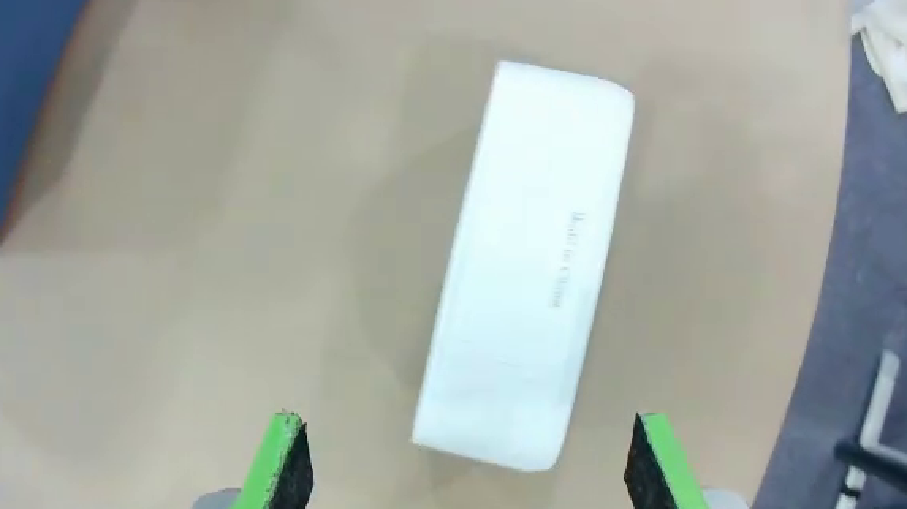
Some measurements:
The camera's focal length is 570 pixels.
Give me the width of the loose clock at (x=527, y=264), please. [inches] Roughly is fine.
2 inches.
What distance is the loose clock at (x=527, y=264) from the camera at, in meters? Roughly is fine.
0.18 meters.
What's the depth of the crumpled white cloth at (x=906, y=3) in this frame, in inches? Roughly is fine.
39 inches.
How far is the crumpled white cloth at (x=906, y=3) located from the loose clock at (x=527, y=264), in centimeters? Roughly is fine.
158 centimeters.
